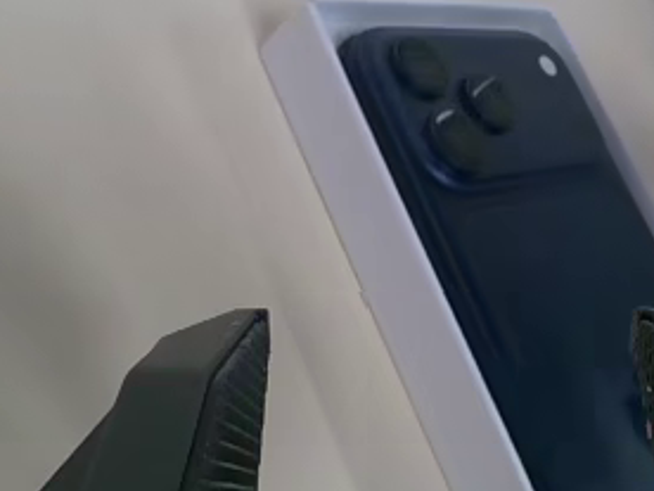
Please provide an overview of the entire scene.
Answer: A dark blue smartphone lies in an open white box with its rear cameras facing upward. The box rests on a pale surface, and dark gripper fingers are visible near the edges of the view.
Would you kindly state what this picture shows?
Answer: The picture shows a dark blue smartphone lying face down in an open white box on a pale surface, with parts of a dark gripper in view.
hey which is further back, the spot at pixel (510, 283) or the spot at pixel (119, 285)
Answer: spot at pixel (510, 283)
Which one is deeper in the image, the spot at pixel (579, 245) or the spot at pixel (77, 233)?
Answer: spot at pixel (579, 245)
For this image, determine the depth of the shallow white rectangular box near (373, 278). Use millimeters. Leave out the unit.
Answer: 199
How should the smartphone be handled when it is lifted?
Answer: Grip it gently by its side edges and avoid pressing on the camera lenses.
